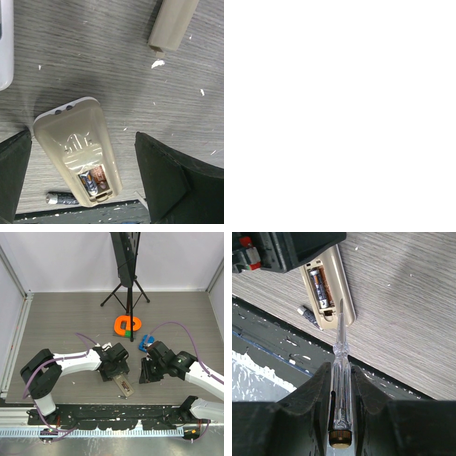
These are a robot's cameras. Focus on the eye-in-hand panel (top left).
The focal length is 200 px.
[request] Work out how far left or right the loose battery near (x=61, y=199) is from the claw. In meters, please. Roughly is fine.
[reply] 0.02 m left
